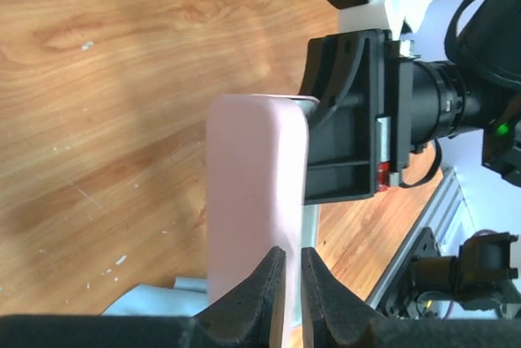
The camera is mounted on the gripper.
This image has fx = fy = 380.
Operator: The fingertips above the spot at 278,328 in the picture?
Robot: yes
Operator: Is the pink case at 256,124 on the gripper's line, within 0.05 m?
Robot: yes
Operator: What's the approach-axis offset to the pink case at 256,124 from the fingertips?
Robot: about 4.0 cm
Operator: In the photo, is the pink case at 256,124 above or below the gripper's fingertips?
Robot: above
